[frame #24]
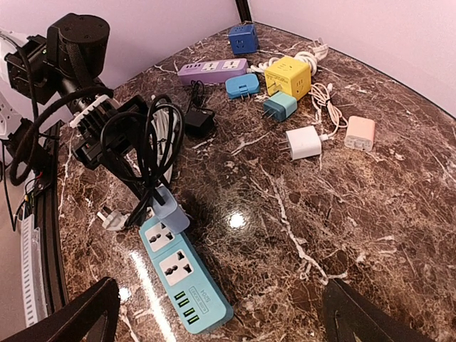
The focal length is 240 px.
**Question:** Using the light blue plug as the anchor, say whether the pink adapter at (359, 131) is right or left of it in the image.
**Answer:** right

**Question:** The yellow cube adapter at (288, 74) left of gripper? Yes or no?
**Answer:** no

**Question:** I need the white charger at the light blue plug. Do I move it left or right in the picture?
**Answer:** left

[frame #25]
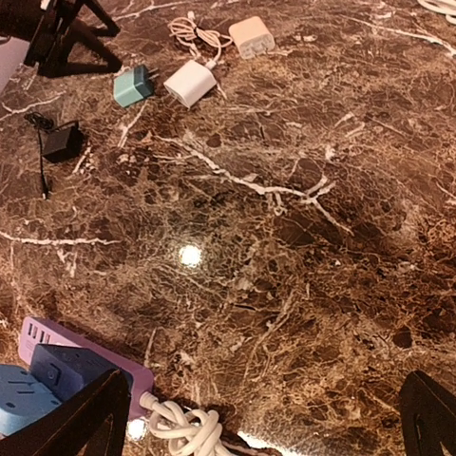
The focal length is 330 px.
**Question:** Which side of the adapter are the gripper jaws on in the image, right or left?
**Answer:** right

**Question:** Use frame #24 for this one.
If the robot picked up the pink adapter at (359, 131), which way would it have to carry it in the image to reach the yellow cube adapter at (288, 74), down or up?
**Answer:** up

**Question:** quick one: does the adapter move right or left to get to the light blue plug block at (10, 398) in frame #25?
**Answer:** left

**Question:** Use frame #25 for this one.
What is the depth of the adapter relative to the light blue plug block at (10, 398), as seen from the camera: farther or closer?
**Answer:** farther

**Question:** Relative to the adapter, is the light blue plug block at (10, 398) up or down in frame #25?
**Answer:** down

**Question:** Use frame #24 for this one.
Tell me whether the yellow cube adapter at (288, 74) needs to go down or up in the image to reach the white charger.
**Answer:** down

